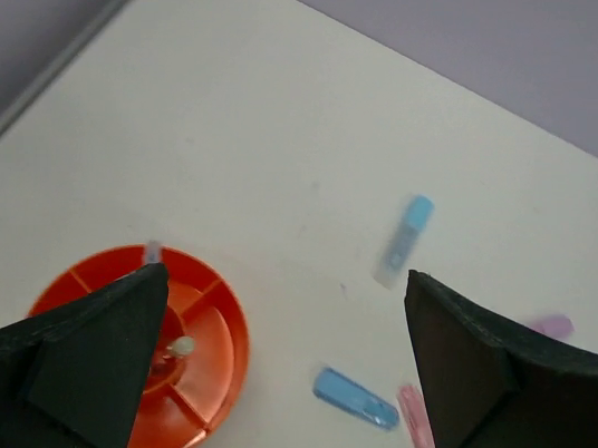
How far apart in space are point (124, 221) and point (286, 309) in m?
0.18

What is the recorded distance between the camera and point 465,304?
107 millimetres

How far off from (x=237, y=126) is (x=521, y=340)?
0.45 meters

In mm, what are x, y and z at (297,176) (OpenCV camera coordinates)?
(-2, -52, 487)

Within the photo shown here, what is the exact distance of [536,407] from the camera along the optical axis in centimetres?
6.5

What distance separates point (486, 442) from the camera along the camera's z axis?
0.271 feet

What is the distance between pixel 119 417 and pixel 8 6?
47.6 cm

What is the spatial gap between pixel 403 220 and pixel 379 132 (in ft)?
0.41

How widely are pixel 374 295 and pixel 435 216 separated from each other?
0.13m

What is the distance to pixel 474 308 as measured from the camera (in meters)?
0.10

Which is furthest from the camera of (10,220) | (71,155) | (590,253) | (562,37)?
(590,253)

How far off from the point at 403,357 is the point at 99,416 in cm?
37.4

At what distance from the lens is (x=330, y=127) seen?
1.726 ft

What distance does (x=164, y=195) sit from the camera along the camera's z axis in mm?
439

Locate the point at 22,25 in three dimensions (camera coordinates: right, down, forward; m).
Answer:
(-0.288, -0.208, 0.456)

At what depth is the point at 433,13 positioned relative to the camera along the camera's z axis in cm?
54.2

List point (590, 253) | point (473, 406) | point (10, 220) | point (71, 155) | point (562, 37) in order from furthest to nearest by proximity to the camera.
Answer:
point (590, 253) > point (562, 37) > point (71, 155) > point (10, 220) > point (473, 406)

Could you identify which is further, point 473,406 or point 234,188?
point 234,188

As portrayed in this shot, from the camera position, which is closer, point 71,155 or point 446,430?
point 446,430

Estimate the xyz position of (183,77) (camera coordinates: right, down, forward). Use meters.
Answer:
(-0.132, -0.168, 0.503)

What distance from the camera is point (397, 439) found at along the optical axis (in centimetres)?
39.9

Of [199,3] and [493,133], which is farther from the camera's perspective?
[493,133]

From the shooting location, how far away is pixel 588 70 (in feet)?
1.74
